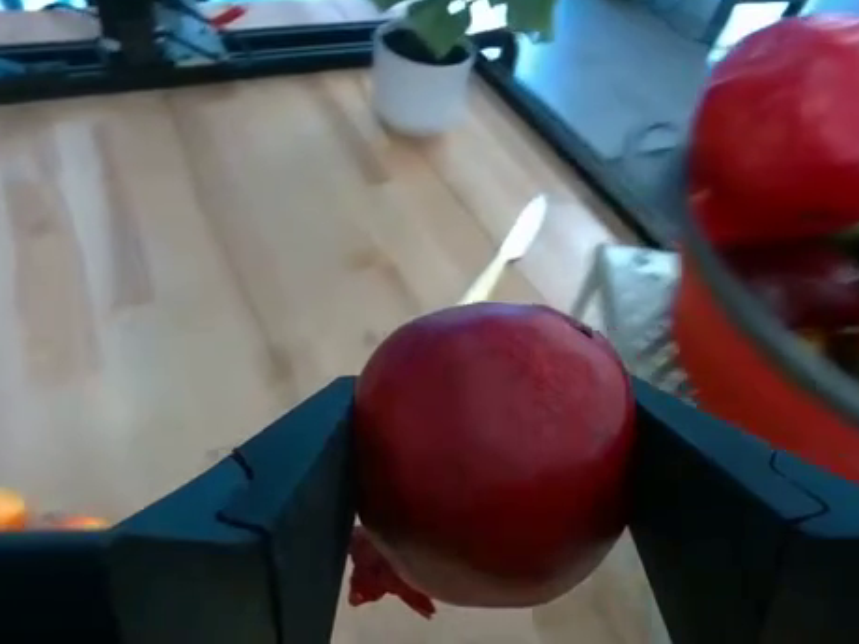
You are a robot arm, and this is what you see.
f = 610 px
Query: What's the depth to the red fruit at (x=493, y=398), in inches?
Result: 3.1 inches
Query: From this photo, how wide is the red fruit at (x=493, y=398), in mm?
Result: 38 millimeters
